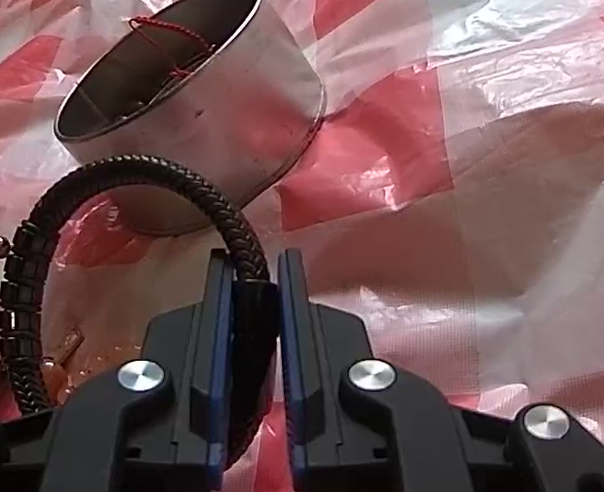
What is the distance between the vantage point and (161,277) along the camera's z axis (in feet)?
0.628

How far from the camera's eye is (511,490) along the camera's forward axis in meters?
0.072

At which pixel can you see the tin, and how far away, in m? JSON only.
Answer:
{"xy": [199, 105], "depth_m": 0.168}

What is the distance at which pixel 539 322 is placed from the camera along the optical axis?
0.424 feet

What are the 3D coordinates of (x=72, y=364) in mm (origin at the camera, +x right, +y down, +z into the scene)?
(-79, 45, 184)

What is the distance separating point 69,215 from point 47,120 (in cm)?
17.3

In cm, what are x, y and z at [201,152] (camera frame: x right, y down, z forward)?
(-3.3, -3.0, 17.8)

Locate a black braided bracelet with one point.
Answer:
(154, 178)

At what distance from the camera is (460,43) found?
0.574 feet

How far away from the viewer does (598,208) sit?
0.420ft

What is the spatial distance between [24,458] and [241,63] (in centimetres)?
13.8

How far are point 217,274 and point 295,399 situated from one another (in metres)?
0.037

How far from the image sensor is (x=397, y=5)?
20.7cm

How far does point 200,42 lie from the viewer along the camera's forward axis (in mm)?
240

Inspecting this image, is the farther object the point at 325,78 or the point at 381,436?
the point at 325,78

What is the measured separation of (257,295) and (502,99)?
9.3 centimetres

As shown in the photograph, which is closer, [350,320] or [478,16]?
[350,320]

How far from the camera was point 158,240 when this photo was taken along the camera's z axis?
0.203 meters

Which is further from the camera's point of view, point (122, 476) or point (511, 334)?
point (511, 334)
